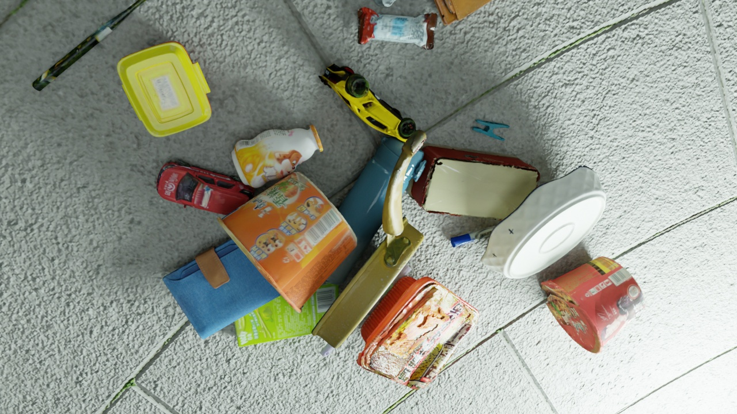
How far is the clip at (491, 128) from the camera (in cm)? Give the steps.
Edge pixels: (471, 128), (504, 139)
Actual size ≈ 5.0 cm
Apparent size = √((504 - 471)² + (139 - 128)²) = 35 px
Focal length ≈ 530 px
Depth = focal length · actual size / apparent size = 530 · 5.0 / 35 = 75.7 cm
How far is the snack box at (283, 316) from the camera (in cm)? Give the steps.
Edge pixels: (234, 326), (337, 296)
Actual size ≈ 15.9 cm
Apparent size = √((337 - 234)² + (326 - 296)²) = 107 px
Depth = focal length · actual size / apparent size = 530 · 15.9 / 107 = 78.8 cm
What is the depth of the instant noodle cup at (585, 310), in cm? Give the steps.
Edge pixels: (541, 282), (600, 350)
Actual size ≈ 14.9 cm
Apparent size = √((600 - 541)² + (350 - 282)²) = 90 px
Depth = focal length · actual size / apparent size = 530 · 14.9 / 90 = 87.7 cm
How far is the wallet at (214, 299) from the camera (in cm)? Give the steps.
Edge pixels: (181, 309), (255, 266)
Actual size ≈ 11.6 cm
Apparent size = √((255 - 181)² + (309 - 266)²) = 86 px
Depth = focal length · actual size / apparent size = 530 · 11.6 / 86 = 71.5 cm
